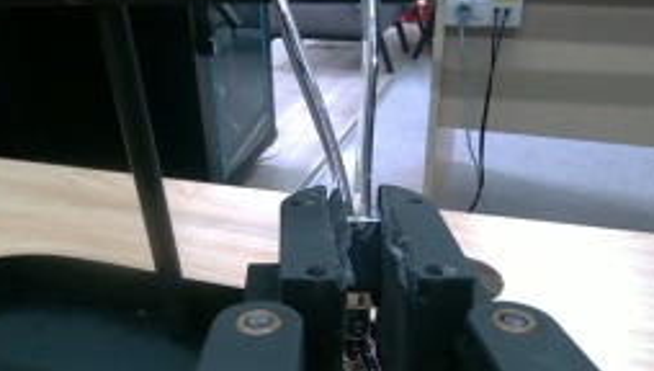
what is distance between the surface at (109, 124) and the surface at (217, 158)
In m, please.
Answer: Roughly 0.365 metres.
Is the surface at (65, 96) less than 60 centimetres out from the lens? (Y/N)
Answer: N.
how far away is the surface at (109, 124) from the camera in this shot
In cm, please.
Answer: Roughly 139.5 centimetres.
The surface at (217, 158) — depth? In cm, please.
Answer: Roughly 167.8 centimetres.
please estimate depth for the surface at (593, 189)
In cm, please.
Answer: Roughly 189.0 centimetres.
